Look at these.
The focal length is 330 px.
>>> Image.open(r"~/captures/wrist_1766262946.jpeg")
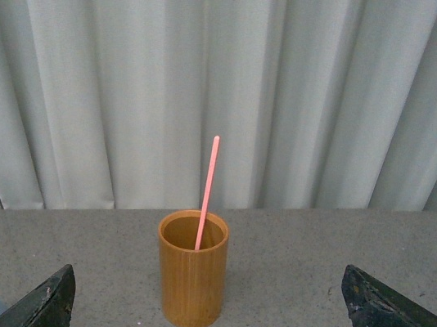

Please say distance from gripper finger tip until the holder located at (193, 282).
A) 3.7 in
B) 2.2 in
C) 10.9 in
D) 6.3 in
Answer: C
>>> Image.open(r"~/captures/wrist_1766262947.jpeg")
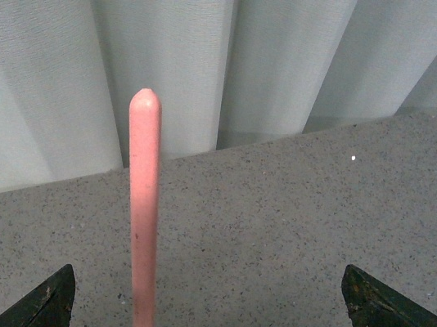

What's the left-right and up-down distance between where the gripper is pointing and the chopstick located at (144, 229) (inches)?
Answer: Left 0.6 in, up 0.7 in.
